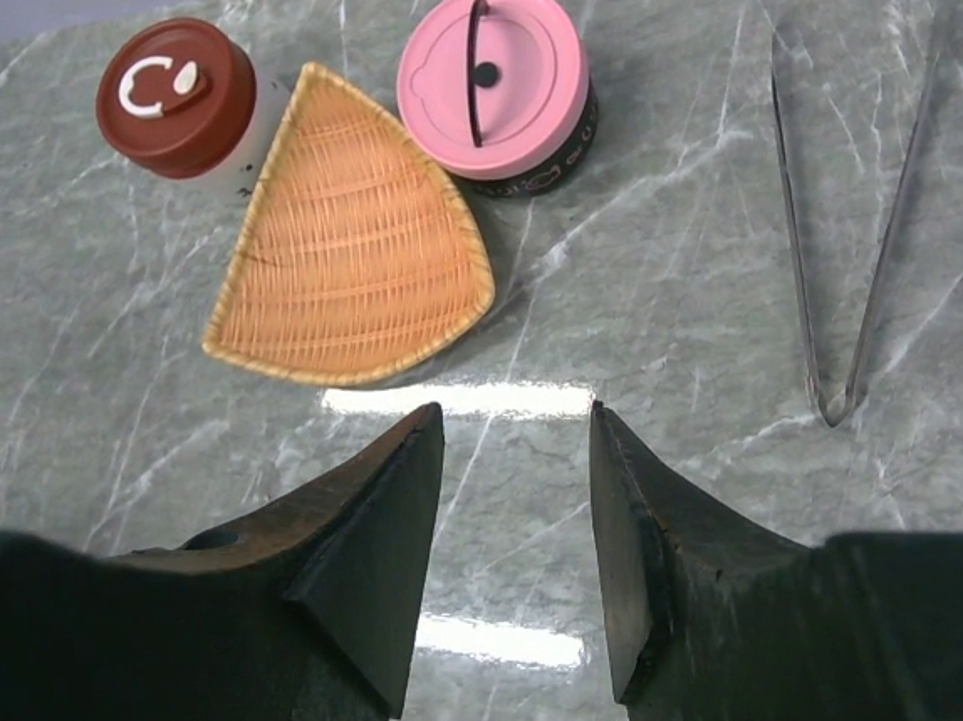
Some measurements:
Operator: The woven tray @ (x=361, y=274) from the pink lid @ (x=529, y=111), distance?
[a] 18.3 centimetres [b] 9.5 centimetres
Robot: a
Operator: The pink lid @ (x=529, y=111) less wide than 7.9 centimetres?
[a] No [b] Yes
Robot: a
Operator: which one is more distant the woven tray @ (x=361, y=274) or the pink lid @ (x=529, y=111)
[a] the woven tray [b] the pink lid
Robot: a
